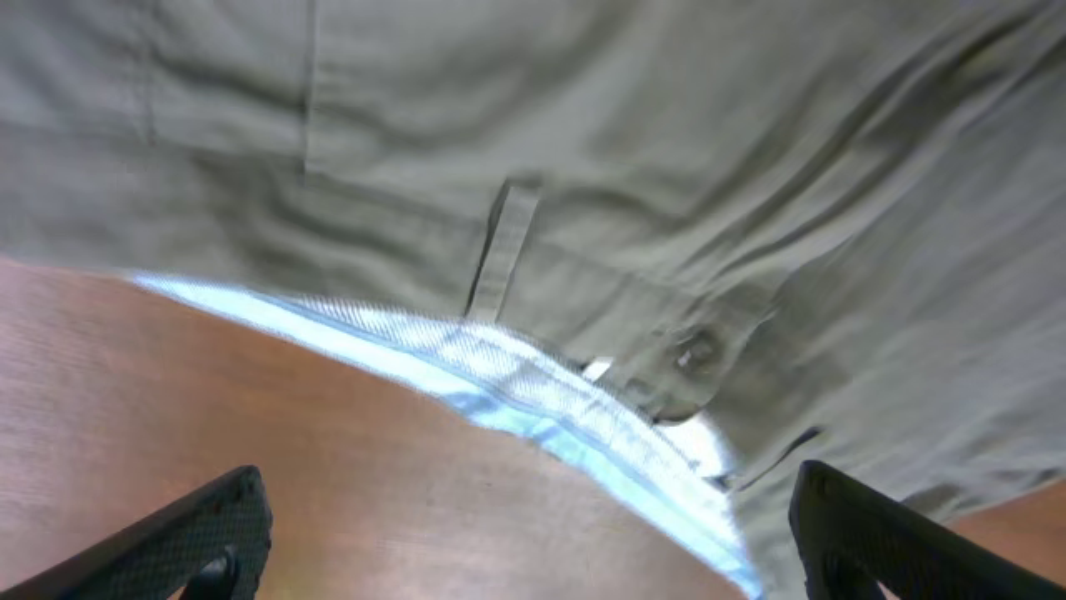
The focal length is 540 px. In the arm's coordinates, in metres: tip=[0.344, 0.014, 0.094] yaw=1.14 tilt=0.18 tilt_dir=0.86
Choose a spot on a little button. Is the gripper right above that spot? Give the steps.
Little button: pixel (692, 349)
Spot straight below the gripper: (479, 249)
Gap right in the picture ~ 0.086 m
Gap up in the picture ~ -0.051 m
Picture right, in the arm's axes = (cos(yaw), sin(yaw)) = (cos(1.14), sin(1.14)) = (0.418, 0.909)
Picture up, in the arm's axes = (-sin(yaw), cos(yaw)) = (-0.909, 0.418)
Move = gap right * picture right + gap up * picture up = 0.086 * (0.418, 0.909) + (-0.051) * (-0.909, 0.418) = (0.082, 0.057) m
Target = tip + move = (0.344, 0.014) + (0.082, 0.057) = (0.426, 0.071) m
Length of the move = sqrt(0.082**2 + 0.057**2) = 0.100 m
Lined up (within 0.02 m)? 0.100 >= 0.02, so no
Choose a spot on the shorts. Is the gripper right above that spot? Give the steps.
Shorts: pixel (582, 150)
Spot straight below the gripper: (479, 249)
Gap right in the picture ~ 0.034 m
Gap up in the picture ~ 0.033 m
Picture right, in the arm's axes = (cos(yaw), sin(yaw)) = (cos(1.14), sin(1.14)) = (0.418, 0.909)
Picture up, in the arm's axes = (-sin(yaw), cos(yaw)) = (-0.909, 0.418)
Move = gap right * picture right + gap up * picture up = 0.034 * (0.418, 0.909) + 0.033 * (-0.909, 0.418) = (-0.016, 0.045) m
Target = tip + move = (0.344, 0.014) + (-0.016, 0.045) = (0.328, 0.059) m
Length of the move = sqrt((-0.016)**2 + 0.045**2) = 0.048 m
Lined up (within 0.02 m)? 0.048 >= 0.02, so no
